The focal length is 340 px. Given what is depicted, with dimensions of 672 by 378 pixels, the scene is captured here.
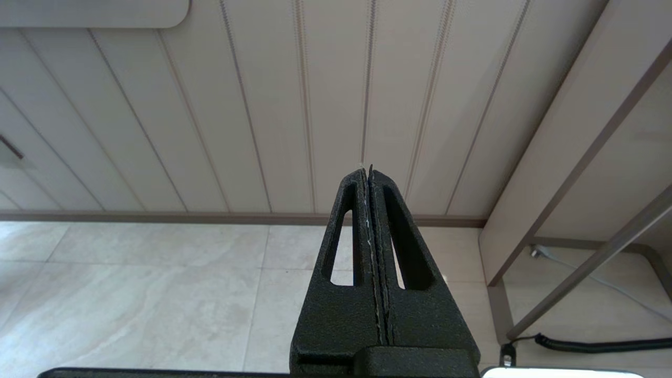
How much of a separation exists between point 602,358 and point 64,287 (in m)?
1.243

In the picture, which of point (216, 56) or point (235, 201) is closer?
point (216, 56)

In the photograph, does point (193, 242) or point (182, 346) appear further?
point (193, 242)

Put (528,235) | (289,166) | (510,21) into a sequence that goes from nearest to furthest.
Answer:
(510,21)
(528,235)
(289,166)

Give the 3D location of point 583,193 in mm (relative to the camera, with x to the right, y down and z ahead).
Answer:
(556, 1, 764)

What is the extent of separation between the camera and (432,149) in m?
0.736

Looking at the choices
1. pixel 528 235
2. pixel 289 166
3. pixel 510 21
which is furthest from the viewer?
pixel 289 166

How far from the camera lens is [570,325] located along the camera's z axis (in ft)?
2.531

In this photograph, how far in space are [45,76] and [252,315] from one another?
61.1cm

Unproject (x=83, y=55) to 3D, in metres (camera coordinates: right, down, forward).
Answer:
(-0.432, -0.235, 0.576)

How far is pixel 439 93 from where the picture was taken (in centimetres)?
63.4

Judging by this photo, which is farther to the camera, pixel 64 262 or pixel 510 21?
pixel 64 262

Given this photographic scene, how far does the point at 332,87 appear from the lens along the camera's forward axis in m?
0.629

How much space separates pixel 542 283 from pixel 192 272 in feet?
2.837

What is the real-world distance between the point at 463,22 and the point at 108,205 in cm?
91.8

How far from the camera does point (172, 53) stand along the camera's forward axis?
57.7 cm

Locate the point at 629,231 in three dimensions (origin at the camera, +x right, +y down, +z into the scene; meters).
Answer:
(0.381, 0.049, 0.442)

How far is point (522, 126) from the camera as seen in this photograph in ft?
2.249

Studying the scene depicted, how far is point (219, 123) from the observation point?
692 mm

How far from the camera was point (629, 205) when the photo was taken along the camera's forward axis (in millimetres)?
784

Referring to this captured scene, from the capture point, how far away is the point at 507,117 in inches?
26.33

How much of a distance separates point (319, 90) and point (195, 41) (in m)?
0.224

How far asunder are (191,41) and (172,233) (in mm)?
532
